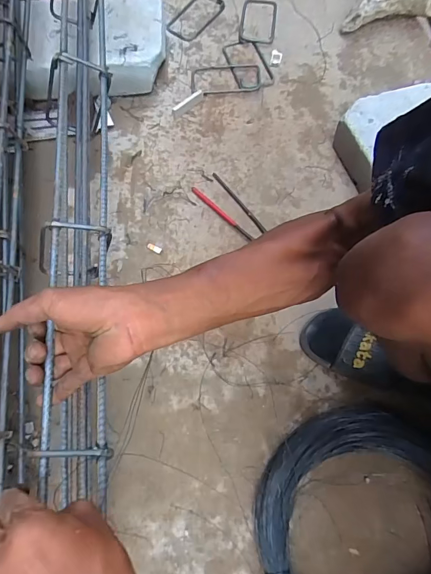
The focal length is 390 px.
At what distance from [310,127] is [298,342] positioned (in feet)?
1.449

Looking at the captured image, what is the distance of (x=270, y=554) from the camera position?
0.505m

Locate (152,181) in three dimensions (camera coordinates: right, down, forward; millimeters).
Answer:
(-120, -200, 751)

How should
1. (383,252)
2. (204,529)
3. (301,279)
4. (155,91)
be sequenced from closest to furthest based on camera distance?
(383,252) < (301,279) < (204,529) < (155,91)

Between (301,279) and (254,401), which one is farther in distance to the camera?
(254,401)

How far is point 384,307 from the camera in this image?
264 millimetres

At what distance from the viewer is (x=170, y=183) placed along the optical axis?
75.1 cm

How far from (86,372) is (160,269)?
1.214 feet

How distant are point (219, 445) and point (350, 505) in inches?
8.23

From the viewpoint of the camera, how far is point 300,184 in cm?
75.3

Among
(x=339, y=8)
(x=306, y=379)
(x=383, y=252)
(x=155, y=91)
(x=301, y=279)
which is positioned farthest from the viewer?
(x=339, y=8)

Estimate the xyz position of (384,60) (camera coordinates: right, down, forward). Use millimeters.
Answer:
(357, -480, 866)

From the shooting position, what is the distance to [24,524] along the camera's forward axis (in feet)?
0.715

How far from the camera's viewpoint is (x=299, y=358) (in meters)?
0.636

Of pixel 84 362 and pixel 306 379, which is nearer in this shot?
pixel 84 362

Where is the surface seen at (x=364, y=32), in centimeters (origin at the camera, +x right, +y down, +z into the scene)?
(31.9, -54.5, 87.8)

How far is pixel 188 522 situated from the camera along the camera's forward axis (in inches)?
21.44

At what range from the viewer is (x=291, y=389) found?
613 mm

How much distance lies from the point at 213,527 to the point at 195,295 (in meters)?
0.401

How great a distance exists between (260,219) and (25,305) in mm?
499

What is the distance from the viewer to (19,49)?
66.7 centimetres

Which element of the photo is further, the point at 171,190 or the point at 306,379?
the point at 171,190

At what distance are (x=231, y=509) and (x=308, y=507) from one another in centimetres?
11.1
